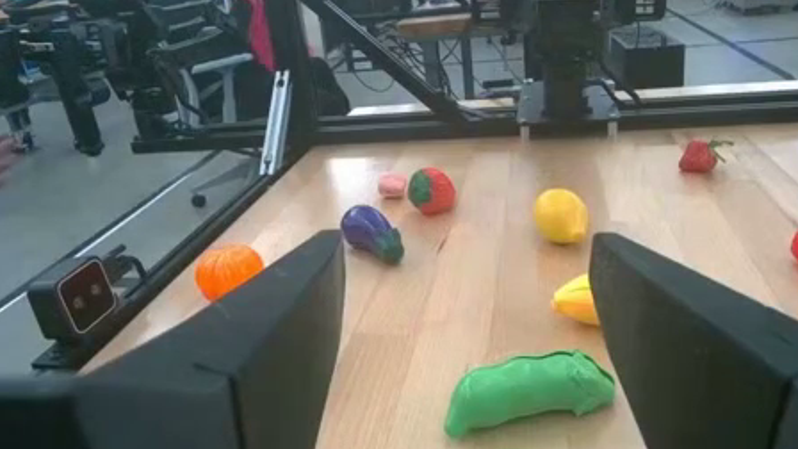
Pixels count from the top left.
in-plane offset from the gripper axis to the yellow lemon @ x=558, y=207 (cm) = right 10 / down 14
